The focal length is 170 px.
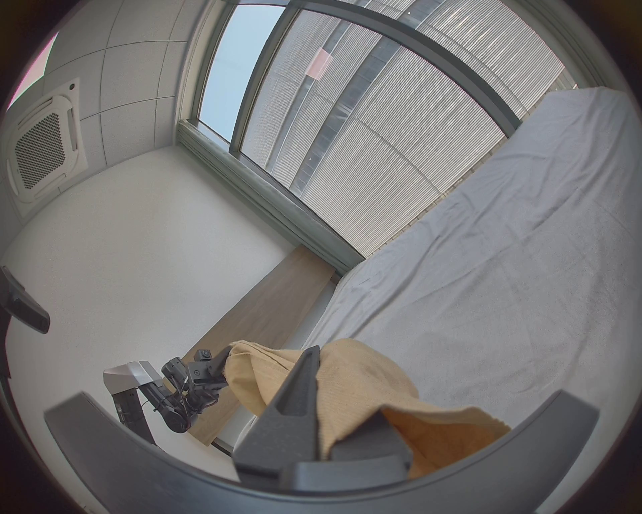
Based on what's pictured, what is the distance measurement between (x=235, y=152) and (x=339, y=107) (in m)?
1.130

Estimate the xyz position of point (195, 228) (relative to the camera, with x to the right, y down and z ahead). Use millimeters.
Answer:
(-990, -228, 1181)

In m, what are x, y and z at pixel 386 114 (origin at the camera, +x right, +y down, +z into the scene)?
(0.406, -0.878, 0.837)

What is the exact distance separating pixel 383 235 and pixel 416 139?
71.1 cm

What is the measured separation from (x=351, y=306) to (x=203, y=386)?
2.457ft

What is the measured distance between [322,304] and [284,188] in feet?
3.510

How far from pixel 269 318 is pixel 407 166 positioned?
51.41 inches

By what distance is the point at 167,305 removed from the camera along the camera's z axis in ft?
2.672

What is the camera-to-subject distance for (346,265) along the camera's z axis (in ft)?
4.724

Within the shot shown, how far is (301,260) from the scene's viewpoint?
1.425m

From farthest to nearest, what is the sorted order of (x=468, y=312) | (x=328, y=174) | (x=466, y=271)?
1. (x=328, y=174)
2. (x=466, y=271)
3. (x=468, y=312)

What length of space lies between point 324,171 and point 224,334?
1.302 metres

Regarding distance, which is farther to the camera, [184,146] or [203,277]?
[184,146]

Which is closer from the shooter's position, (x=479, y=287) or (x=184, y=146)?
(x=479, y=287)

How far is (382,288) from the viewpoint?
0.736 metres

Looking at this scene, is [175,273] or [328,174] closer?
[175,273]

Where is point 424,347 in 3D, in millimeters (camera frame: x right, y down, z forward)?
(236, 203, 329)

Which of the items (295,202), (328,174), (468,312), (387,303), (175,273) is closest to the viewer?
(468,312)

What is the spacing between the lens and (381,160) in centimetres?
101.2

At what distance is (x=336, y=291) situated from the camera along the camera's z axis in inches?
52.20

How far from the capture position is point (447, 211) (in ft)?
2.232

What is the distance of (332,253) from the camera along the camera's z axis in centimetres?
142.0

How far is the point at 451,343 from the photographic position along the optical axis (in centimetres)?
27.5
